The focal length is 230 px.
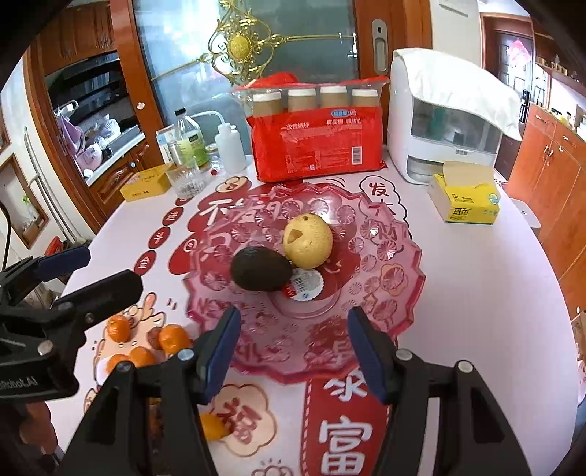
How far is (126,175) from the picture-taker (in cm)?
119.9

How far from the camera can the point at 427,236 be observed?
1.085ft

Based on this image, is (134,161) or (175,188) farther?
(134,161)

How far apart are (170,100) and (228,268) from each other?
24.03 inches

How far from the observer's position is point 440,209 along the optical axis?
356 millimetres

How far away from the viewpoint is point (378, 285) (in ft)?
0.83

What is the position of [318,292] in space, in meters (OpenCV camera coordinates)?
(0.032, 0.053, 0.287)

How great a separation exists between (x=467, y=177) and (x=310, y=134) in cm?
32.1

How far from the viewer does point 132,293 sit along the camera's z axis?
0.307 feet

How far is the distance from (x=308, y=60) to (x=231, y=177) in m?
0.37

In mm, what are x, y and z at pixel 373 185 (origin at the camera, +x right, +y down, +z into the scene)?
(168, -141, 436)

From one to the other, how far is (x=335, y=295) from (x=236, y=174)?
40.3cm

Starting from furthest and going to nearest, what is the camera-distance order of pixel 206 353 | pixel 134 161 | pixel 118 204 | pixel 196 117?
pixel 134 161 > pixel 118 204 > pixel 196 117 > pixel 206 353

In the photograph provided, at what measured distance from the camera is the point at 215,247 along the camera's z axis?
289mm

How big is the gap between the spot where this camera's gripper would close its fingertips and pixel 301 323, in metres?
0.14

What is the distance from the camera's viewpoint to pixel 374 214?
29.3cm

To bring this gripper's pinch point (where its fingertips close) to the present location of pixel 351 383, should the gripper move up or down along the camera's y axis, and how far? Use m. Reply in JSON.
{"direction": "down", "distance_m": 0.108}

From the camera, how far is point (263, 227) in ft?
1.10

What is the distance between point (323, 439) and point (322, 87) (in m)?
0.55

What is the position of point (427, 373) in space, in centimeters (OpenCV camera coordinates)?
(4.7, 4.3, 6.0)

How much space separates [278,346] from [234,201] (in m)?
0.33

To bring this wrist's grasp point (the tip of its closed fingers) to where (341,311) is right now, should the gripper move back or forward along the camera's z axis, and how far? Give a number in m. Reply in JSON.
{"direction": "forward", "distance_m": 0.130}

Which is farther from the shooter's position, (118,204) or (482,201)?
(118,204)

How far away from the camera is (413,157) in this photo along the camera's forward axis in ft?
1.22

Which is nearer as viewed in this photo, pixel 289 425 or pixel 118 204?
pixel 289 425

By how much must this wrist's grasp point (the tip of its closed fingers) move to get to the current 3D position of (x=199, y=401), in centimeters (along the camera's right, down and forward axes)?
(-3.5, 1.6, -6.8)

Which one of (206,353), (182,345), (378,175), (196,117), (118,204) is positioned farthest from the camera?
(118,204)
